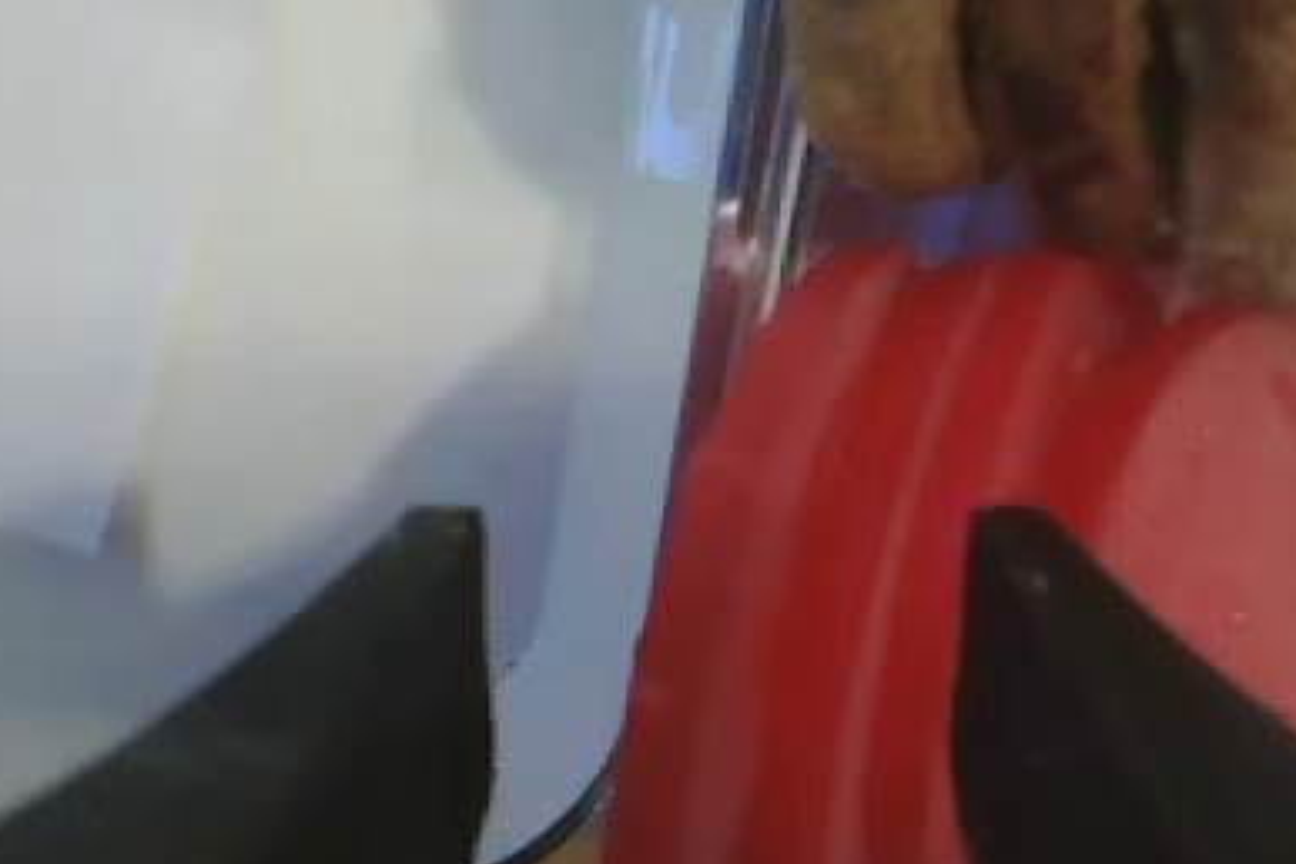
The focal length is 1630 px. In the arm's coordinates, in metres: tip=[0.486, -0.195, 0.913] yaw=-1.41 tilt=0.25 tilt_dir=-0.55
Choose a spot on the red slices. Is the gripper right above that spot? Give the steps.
Red slices: at (909, 463)
Where the gripper would land: (695, 547)
Offset right in the image ≈ 0.023 m
Offset up in the image ≈ 0.002 m
Image right, in the arm's axes = (cos(yaw), sin(yaw)) = (cos(-1.41), sin(-1.41)) = (0.160, -0.987)
Image up, in the arm's axes = (-sin(yaw), cos(yaw)) = (0.987, 0.160)
Move = offset right · image right + offset up · image up = 0.023 · (0.160, -0.987) + 0.002 · (0.987, 0.160) = (0.006, -0.022) m
Target = tip + move = (0.486, -0.195) + (0.006, -0.022) = (0.492, -0.217) m
Distance to move = √(0.006² + (-0.022)²) = 0.023 m
Lined up (within 0.02 m)? 0.023 ≥ 0.02, so no
